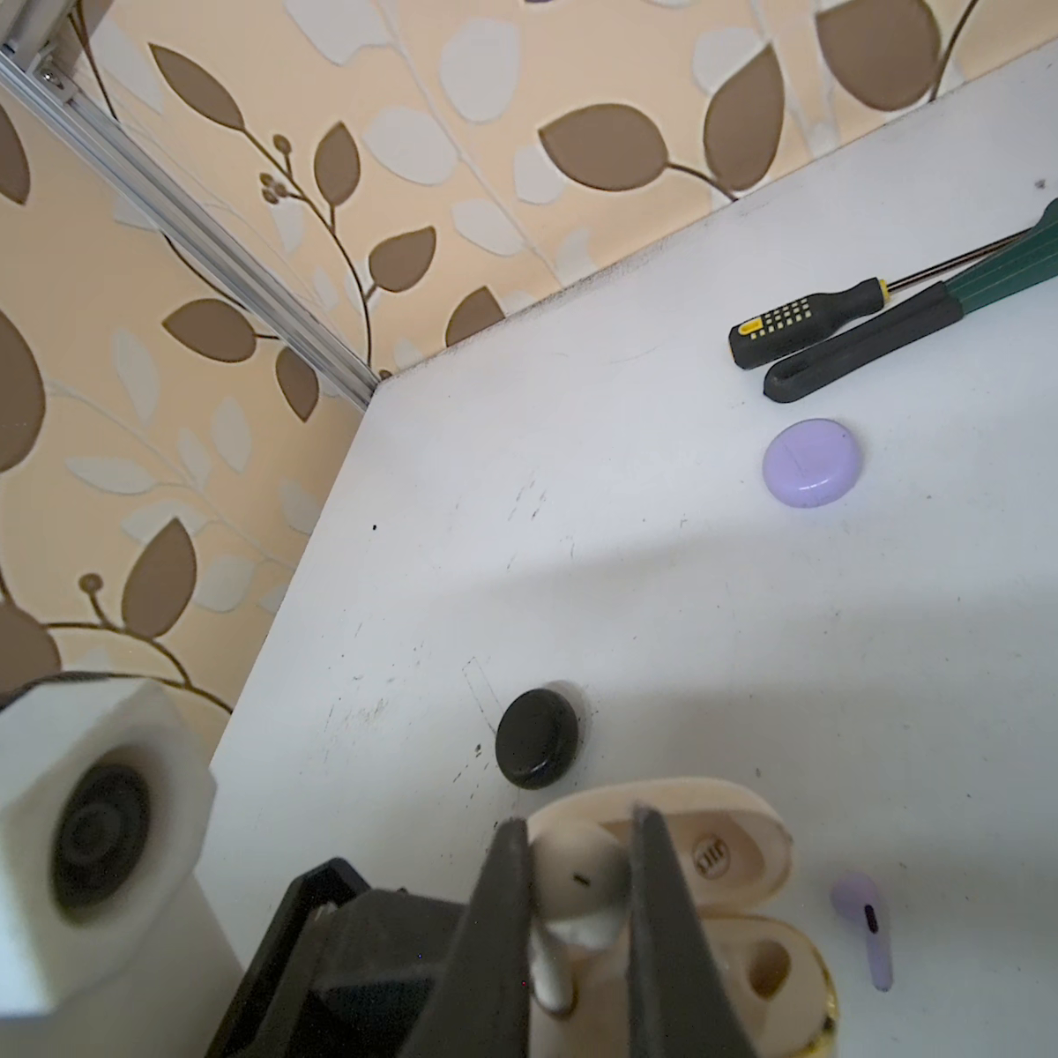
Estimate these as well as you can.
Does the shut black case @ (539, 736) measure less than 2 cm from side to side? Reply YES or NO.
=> NO
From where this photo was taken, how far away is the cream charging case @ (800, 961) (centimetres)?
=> 9.5
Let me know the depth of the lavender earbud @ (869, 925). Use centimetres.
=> 20.9
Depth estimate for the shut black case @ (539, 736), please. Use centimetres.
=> 31.4
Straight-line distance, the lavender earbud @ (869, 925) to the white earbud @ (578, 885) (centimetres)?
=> 18.0
